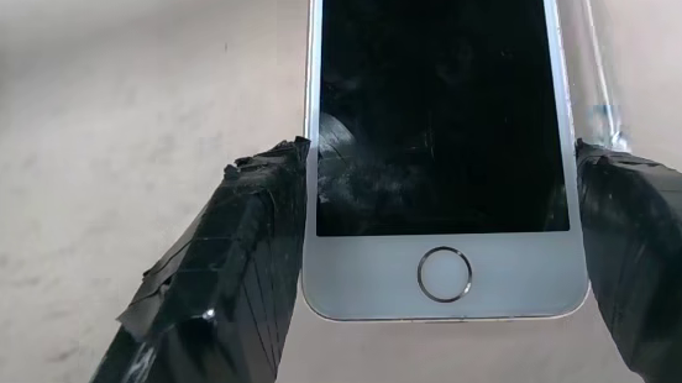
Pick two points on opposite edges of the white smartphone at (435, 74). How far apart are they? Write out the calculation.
True size ≈ 5.8 cm
Opposite edges: (307, 74), (565, 74)
Apparent size = 565 − 307 = 258 px
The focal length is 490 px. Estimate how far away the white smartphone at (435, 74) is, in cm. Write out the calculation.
Depth = focal length × true size / apparent size = 490 × 5.8 / 258 = 11.0 cm
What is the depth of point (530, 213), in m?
0.098
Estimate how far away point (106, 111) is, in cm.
13.3
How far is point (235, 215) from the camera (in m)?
0.068
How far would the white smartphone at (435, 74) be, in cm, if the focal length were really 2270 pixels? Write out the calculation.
Depth = focal length × true size / apparent size = 2270 × 5.8 / 258 = 51.0 cm
